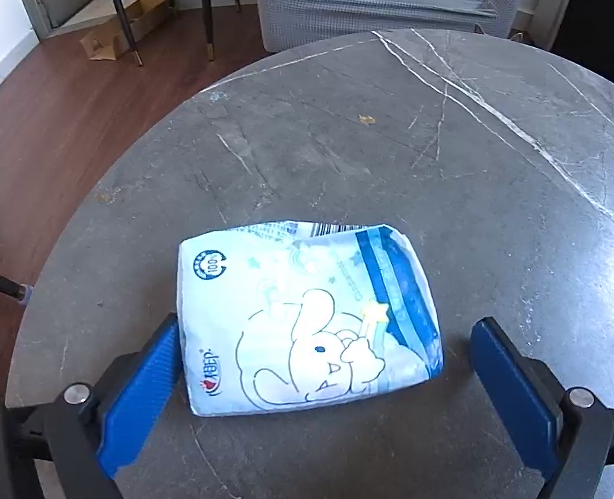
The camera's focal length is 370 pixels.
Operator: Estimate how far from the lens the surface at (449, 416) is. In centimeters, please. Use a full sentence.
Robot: From the viewpoint of this photo, the surface at (449, 416) is 10.2 cm away.
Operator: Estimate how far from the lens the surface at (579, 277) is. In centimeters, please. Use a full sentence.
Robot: From the viewpoint of this photo, the surface at (579, 277) is 12.1 cm away.
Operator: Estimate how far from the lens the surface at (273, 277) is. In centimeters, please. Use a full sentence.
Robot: From the viewpoint of this photo, the surface at (273, 277) is 10.8 cm away.
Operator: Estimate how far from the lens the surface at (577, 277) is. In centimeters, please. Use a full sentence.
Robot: From the viewpoint of this photo, the surface at (577, 277) is 12.1 cm away.
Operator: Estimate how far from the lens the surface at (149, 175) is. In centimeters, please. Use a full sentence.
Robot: From the viewpoint of this photo, the surface at (149, 175) is 15.5 cm away.
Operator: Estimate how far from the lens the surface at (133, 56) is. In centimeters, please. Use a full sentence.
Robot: From the viewpoint of this photo, the surface at (133, 56) is 115.8 cm away.
